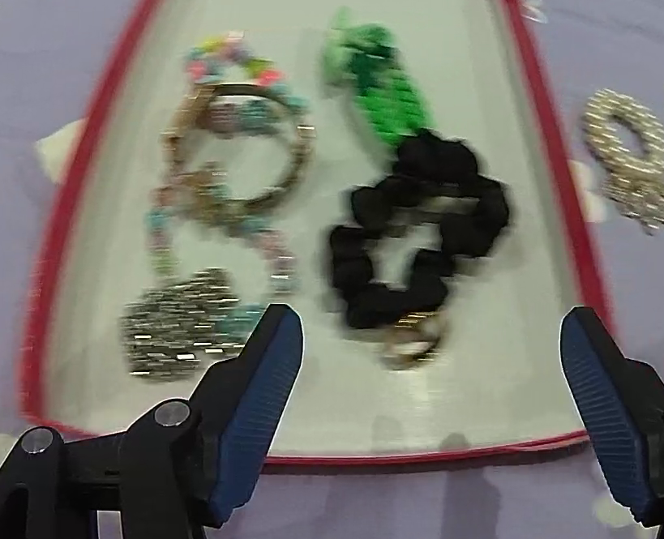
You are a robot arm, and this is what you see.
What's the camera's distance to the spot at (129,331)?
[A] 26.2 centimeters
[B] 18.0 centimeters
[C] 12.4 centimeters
[B] 18.0 centimeters
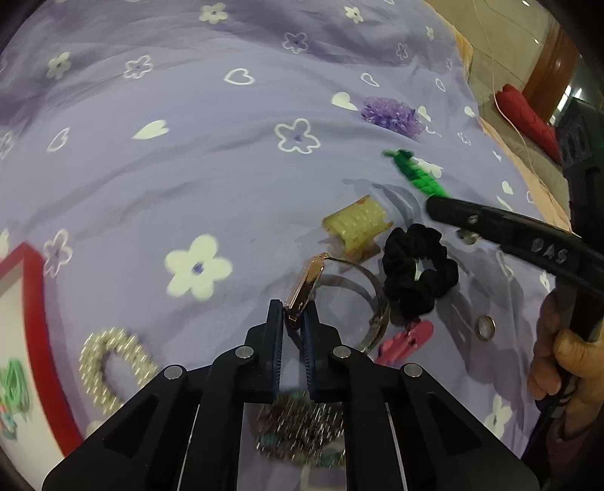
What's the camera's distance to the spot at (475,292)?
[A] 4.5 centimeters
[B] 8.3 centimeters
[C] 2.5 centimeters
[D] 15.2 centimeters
[D] 15.2 centimeters
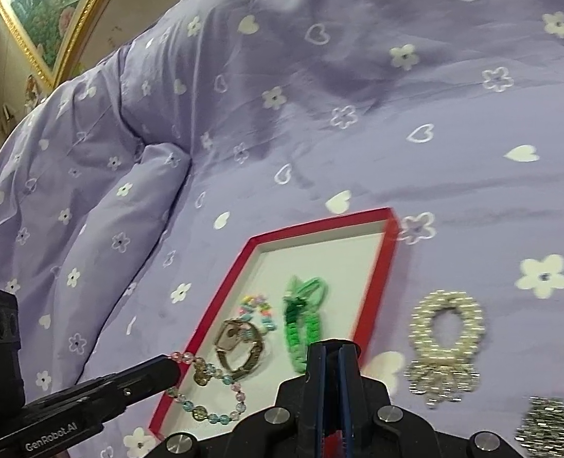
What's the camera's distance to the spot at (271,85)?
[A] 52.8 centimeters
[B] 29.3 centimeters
[A] 52.8 centimeters
